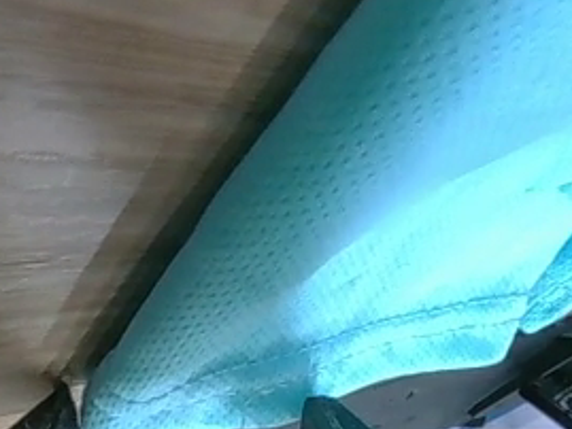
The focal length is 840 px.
1. Which of these two is further from the camera: the spot at [534, 100], the spot at [313, 311]?
the spot at [313, 311]
2. Which of these two is further from the camera: the spot at [381, 211], the spot at [485, 211]?
the spot at [485, 211]
3. Which of these two is further from the camera: the spot at [109, 56], the spot at [288, 173]?
the spot at [288, 173]
